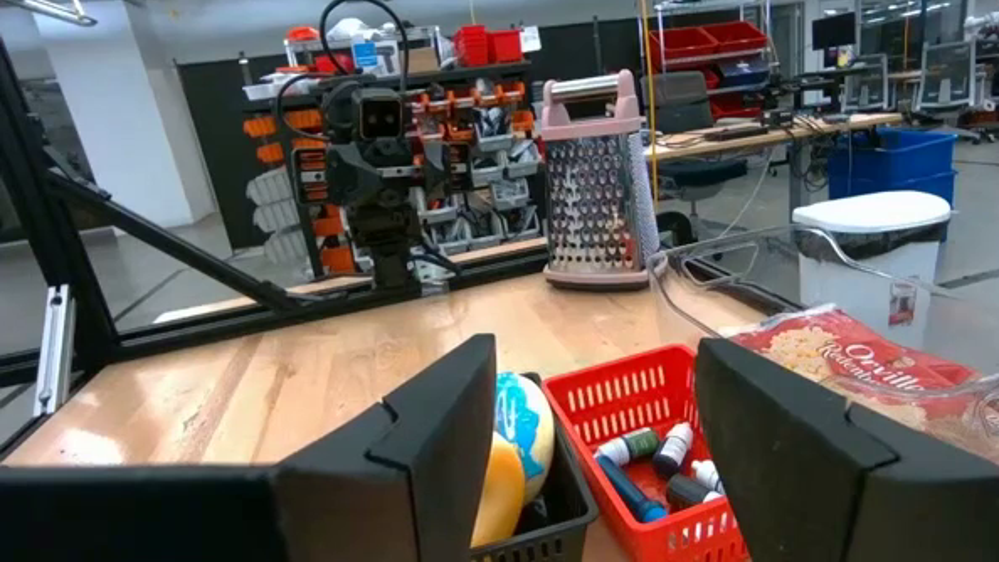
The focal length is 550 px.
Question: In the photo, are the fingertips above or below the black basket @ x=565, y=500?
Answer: above

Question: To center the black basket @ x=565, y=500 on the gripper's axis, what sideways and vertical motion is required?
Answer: 0.003 m right, 0.171 m down

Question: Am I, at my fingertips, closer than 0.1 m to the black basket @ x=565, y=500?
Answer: nope

